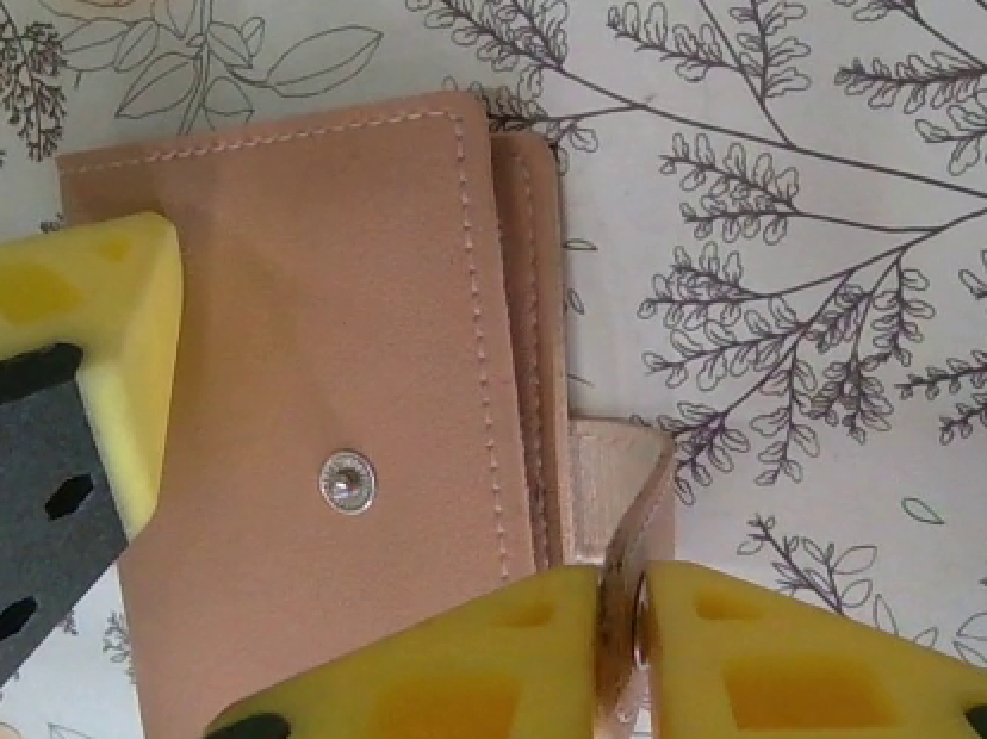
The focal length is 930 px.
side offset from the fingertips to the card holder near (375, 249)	3.3 cm left.
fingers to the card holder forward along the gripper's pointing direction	4.7 cm.
